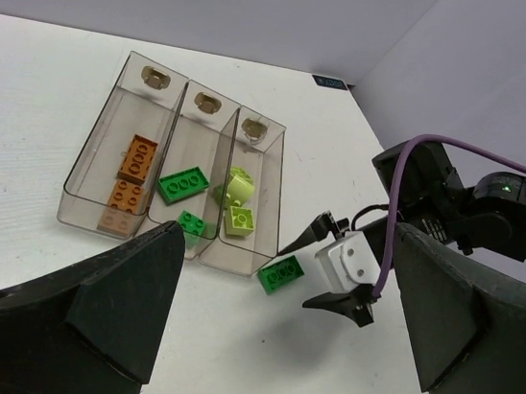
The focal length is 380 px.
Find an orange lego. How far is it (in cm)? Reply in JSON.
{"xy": [141, 150], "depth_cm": 47.1}
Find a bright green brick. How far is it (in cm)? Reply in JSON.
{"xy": [274, 276], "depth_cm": 49.8}
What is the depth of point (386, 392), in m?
0.511
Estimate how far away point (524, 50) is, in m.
0.704
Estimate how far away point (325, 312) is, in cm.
52.4
